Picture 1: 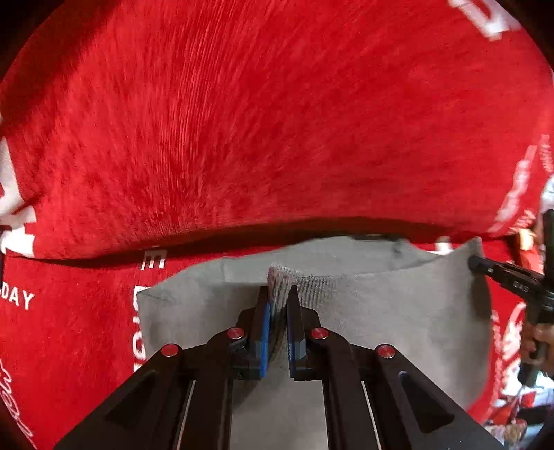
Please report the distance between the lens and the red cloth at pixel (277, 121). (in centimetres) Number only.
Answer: 9.6
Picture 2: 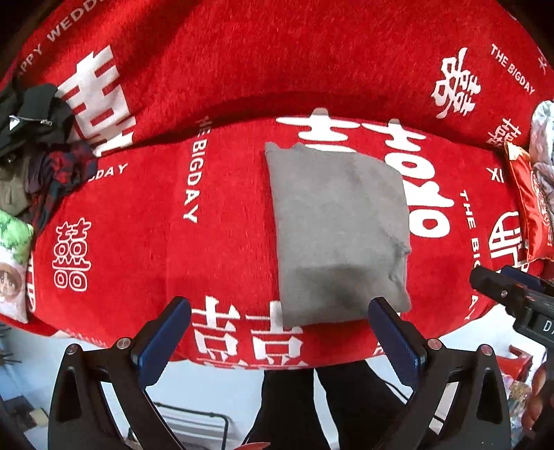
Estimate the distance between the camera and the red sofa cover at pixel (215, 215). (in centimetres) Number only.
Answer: 37.2
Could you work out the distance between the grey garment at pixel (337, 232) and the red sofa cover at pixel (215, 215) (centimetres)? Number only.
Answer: 21.4
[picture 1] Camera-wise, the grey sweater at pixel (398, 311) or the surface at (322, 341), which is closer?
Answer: surface at (322, 341)
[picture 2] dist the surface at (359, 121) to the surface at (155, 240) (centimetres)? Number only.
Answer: 52.1
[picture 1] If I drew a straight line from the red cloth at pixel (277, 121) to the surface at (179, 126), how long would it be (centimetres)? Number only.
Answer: 5.0
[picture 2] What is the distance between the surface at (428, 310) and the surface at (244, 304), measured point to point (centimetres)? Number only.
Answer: 35.8
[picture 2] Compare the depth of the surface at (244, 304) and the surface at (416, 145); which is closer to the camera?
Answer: surface at (244, 304)
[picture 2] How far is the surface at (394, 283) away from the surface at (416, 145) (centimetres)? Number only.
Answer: 35.4
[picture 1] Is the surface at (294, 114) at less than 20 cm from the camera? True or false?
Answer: true
